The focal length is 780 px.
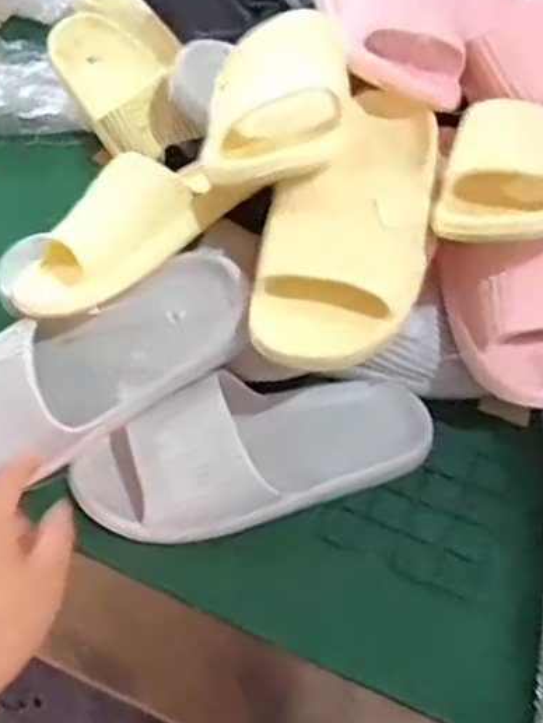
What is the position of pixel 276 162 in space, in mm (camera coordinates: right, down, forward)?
(2, -124, 518)

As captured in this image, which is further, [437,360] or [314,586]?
[437,360]

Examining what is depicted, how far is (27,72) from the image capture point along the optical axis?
781 mm

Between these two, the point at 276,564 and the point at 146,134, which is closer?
the point at 276,564

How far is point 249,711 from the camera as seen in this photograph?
1.548 ft

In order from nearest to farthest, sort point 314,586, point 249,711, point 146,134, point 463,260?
point 249,711 < point 314,586 < point 463,260 < point 146,134

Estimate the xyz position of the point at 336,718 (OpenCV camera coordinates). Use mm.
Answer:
(42, 227, 477)

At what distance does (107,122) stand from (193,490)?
0.377 metres

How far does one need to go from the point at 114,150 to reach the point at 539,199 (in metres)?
0.387

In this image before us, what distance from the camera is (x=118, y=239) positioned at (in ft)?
1.707

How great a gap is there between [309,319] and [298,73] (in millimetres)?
171

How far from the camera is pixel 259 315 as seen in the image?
0.504m

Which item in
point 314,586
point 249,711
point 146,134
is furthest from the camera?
point 146,134

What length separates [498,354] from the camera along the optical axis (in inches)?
22.09

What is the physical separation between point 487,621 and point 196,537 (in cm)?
20.1

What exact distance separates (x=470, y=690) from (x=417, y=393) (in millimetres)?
214

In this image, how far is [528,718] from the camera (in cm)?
48.2

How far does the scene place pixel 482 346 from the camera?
56.2 cm

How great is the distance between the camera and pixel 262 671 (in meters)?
0.486

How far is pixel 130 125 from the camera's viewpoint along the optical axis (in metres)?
0.721

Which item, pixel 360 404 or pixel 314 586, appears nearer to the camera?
pixel 314 586

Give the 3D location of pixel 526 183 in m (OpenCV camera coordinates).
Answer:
(0.158, -0.108, 0.522)

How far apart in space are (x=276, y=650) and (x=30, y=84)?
1.916 feet
